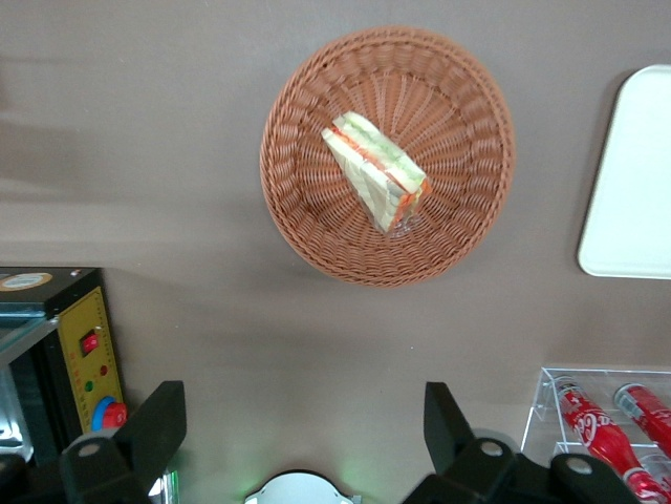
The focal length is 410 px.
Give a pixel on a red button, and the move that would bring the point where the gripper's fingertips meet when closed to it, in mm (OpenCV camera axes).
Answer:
(90, 343), offset (-317, 62, 374)

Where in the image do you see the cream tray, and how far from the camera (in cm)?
(633, 179), 52.3 cm

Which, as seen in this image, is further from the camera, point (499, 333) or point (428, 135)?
point (499, 333)

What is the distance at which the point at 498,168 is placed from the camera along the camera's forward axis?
475mm

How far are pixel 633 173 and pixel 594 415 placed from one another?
32.2 centimetres

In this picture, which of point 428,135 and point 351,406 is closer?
point 428,135

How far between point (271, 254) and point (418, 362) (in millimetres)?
275

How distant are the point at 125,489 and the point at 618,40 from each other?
0.618 meters

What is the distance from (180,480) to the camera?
690 mm

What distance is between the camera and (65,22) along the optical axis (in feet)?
1.541

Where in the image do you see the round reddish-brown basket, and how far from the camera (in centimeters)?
[304, 230], 51.1 centimeters

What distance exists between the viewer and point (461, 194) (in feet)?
1.700

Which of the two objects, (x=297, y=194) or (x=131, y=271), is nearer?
(x=297, y=194)

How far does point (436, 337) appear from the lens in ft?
1.970

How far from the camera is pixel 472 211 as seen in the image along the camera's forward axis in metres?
0.506

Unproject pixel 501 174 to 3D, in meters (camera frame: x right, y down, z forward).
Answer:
(0.190, -0.096, 0.472)

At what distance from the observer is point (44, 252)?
22.01 inches

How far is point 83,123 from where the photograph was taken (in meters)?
0.505

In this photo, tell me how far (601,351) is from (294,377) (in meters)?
0.466

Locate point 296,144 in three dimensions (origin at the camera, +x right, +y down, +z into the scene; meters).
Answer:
(-0.052, -0.138, 0.498)

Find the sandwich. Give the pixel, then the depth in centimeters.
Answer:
(374, 172), 41.6 centimeters
